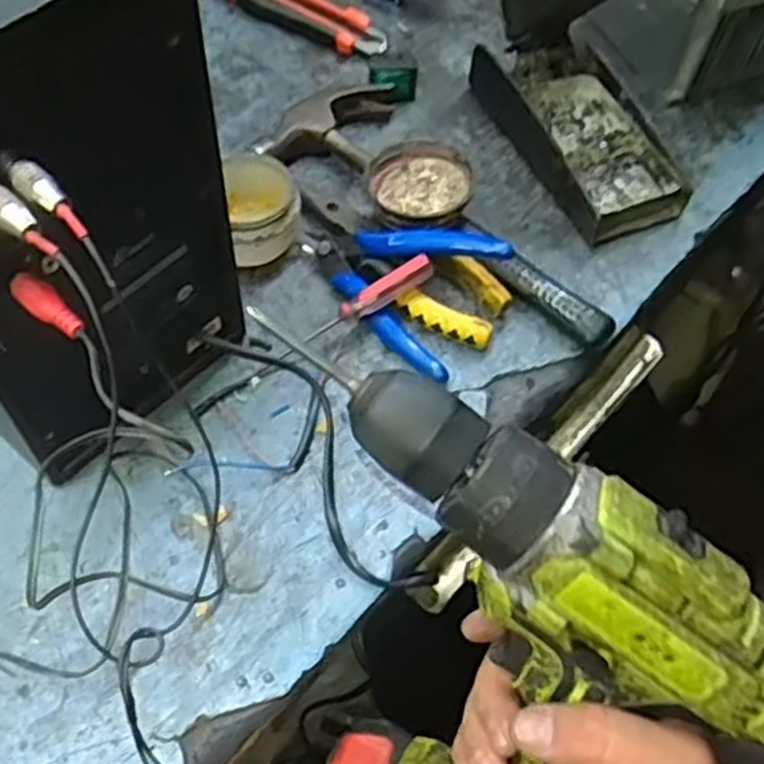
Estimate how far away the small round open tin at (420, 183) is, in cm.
48.6
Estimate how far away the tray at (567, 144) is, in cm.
52.6
